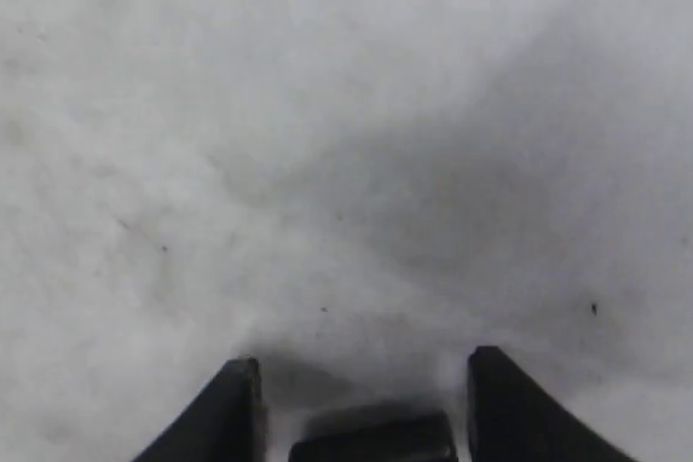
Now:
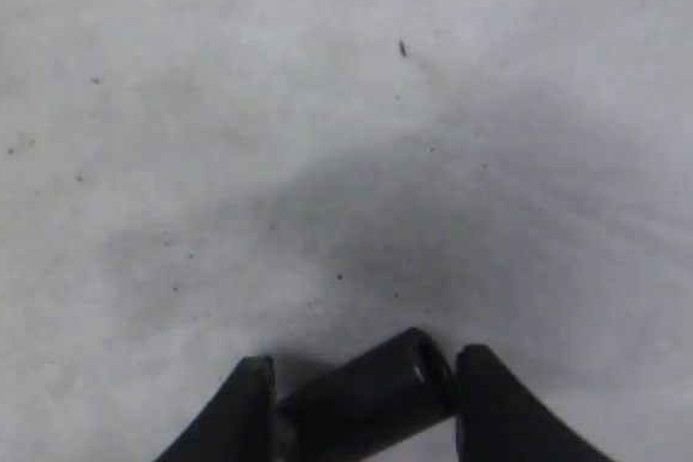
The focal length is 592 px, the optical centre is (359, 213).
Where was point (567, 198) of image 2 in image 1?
[689, 421]
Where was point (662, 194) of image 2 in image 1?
out of view
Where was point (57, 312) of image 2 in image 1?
out of view
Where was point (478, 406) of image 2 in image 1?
on the gripper
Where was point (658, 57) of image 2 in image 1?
out of view
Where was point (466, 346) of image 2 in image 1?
on the gripper
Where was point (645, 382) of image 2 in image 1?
out of view
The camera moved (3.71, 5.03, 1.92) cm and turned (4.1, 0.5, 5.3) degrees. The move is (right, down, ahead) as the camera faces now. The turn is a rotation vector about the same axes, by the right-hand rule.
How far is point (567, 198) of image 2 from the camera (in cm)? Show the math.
Match in image 1: (689, 421)
Lens distortion: small
Without the rotation = (689, 421) rotated by (-4.1, -0.5, -5.3) degrees = (711, 436)
Disparity in y = 436 - 198 = 238 px
Pixels from centre = 436 - 213 = 223 px
Depth = (focal length · move down - pixels from centre · move ahead) / disparity = (592 · 5.03 - 223 · 1.92) / 238 = (2977.76 - 428.16) / 238 = 2549.6 / 238 = 10.7 cm
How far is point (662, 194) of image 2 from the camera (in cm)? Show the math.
Match in image 1: out of view, so can't triangulate
Depth by eye ≈ 10.9 cm
